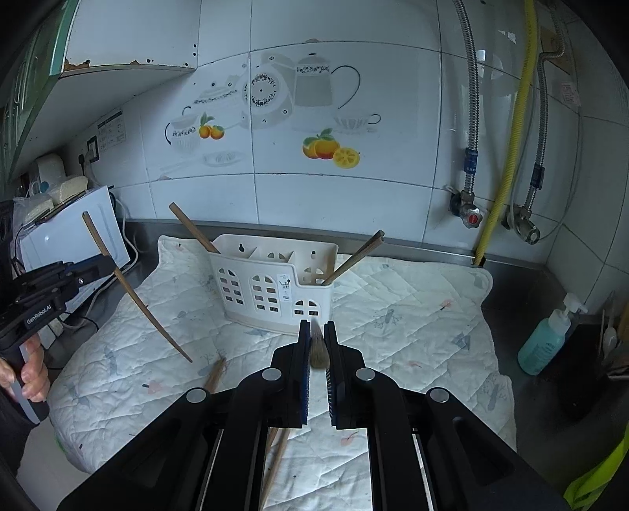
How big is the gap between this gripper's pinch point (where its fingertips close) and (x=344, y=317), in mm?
307

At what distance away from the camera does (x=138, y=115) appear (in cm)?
40.0

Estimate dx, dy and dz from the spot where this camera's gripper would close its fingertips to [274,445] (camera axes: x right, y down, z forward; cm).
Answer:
(-4.9, 18.2, 10.5)

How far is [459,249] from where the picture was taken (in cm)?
41.2

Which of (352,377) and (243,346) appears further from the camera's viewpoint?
(243,346)

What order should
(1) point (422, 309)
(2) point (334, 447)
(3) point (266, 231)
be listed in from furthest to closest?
1. (3) point (266, 231)
2. (1) point (422, 309)
3. (2) point (334, 447)

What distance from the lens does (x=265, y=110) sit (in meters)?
0.36

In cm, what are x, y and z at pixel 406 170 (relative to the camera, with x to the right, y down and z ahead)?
(15.8, -16.5, 36.9)

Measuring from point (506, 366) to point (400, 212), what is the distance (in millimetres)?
355

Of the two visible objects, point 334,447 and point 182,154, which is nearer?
point 334,447

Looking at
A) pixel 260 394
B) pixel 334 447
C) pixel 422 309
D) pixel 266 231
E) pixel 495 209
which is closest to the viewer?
pixel 260 394

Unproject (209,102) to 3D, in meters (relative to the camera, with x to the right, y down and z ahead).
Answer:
(-0.208, -0.329, 0.367)

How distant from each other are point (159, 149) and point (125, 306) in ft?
1.25

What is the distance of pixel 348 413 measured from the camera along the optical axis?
0.06 metres

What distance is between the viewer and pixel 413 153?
0.35 meters

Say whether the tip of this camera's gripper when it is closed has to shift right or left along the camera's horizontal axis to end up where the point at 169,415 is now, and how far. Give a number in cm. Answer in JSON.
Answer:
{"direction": "left", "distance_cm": 4.2}

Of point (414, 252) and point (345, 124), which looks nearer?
point (345, 124)

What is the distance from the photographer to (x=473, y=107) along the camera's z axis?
0.797ft

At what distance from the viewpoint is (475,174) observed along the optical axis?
0.33 m

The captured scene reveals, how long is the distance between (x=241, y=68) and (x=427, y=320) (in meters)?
0.59

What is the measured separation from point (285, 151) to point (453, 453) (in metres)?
0.45

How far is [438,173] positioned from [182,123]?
1.717 ft

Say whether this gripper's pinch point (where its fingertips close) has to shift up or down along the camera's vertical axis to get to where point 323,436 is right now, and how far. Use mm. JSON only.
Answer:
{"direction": "down", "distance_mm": 174}

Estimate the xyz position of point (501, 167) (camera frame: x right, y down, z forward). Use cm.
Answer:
(33.1, -17.7, 30.5)

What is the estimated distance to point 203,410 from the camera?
5.4 centimetres

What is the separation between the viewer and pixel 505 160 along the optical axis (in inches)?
11.61

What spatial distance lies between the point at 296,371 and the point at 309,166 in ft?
1.30
